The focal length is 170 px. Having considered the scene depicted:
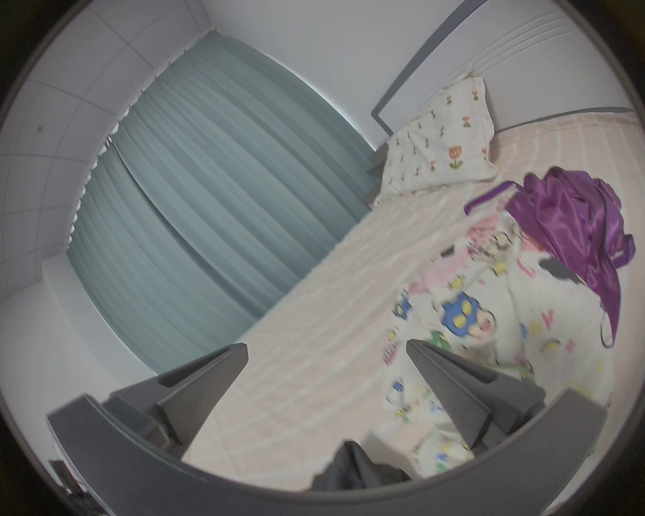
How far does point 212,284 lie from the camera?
1.252 meters

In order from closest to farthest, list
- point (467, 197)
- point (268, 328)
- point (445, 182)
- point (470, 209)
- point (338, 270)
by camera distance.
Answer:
point (470, 209)
point (467, 197)
point (445, 182)
point (338, 270)
point (268, 328)

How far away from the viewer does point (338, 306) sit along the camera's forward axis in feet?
1.640

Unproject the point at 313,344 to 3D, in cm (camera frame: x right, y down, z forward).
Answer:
(-2.3, 23.1, 43.8)

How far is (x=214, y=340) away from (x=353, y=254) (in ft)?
5.081

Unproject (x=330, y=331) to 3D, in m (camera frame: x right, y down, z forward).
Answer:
(0.023, 0.188, 0.430)

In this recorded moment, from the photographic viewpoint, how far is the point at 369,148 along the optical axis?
122.5cm

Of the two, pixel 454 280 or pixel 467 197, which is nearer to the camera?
pixel 454 280

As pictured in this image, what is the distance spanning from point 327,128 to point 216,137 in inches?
34.49

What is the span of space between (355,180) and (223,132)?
3.672ft

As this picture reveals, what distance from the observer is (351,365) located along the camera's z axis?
0.294m

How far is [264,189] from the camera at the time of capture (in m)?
1.194

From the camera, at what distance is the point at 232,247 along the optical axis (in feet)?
4.079

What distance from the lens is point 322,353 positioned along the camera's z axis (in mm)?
380

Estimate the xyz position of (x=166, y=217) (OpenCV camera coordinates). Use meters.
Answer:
(-1.273, -0.336, 1.109)

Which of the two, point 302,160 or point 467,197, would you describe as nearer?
point 467,197

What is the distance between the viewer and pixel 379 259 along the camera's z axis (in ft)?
1.711

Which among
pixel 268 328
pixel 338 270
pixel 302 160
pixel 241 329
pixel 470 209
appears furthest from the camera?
pixel 241 329

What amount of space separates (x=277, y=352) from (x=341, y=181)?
1.207 metres

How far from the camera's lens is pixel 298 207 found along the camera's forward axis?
125.6 centimetres

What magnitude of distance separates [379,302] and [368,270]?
0.526ft

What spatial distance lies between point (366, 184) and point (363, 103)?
60.3 cm

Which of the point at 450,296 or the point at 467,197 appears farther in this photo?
the point at 467,197
